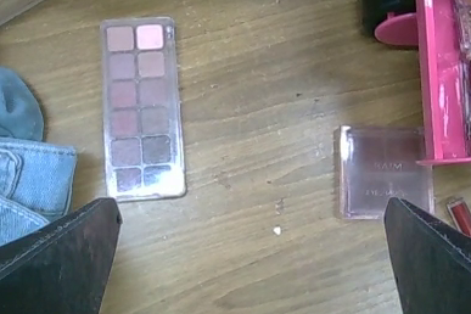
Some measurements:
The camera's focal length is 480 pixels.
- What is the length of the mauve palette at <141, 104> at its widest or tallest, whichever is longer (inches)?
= 5.2
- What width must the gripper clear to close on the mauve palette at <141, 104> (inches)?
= 2.1
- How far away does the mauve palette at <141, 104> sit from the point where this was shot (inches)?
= 13.3
